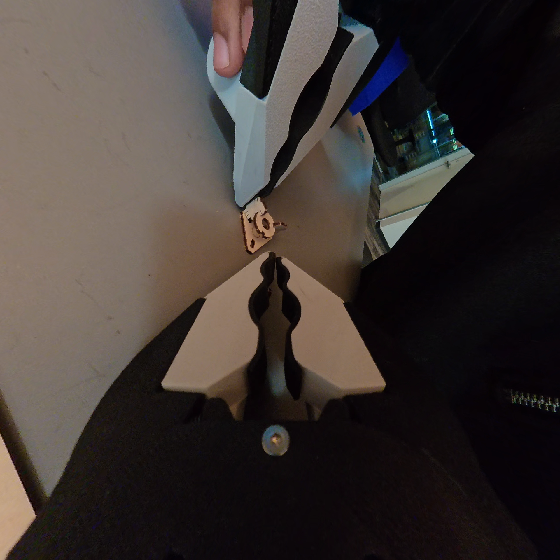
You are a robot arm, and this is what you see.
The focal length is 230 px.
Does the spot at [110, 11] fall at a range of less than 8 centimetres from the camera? no
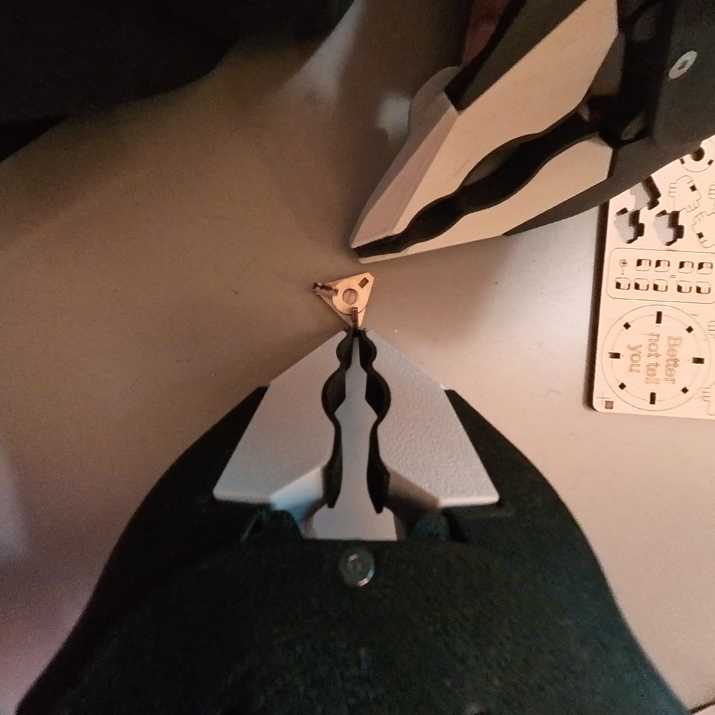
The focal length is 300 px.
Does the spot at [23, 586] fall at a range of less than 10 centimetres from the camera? no
